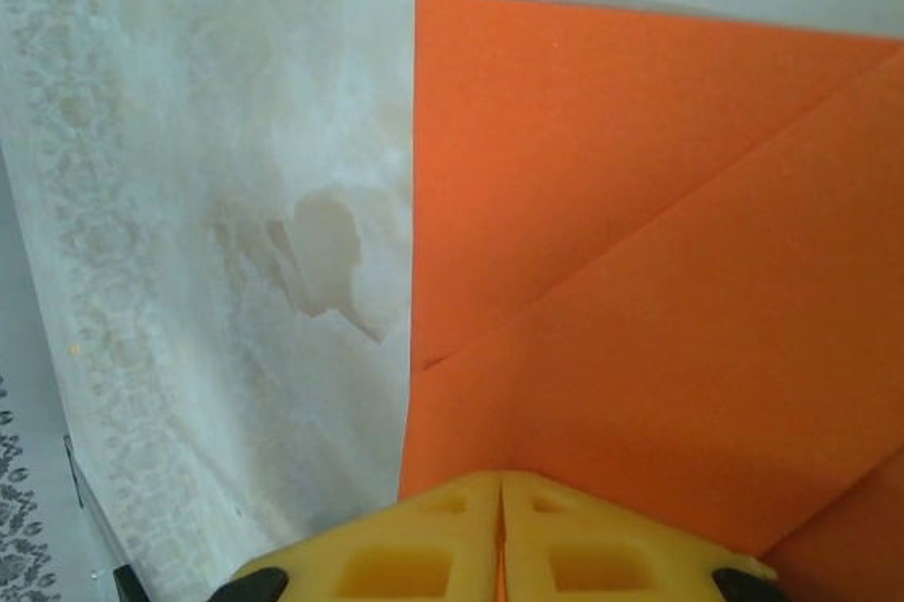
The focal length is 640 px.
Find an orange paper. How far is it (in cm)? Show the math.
Pixel: (767, 339)
Opposite edges: (686, 199), (870, 469)
Apparent size = √((870 - 686)² + (469 - 199)²) = 327 px
Actual size ≈ 3.0 cm
Distance = focal length × actual size / apparent size = 640 × 3.0 / 327 = 5.9 cm
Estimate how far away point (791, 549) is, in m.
0.065
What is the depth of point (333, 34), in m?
0.106
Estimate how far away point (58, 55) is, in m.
0.265
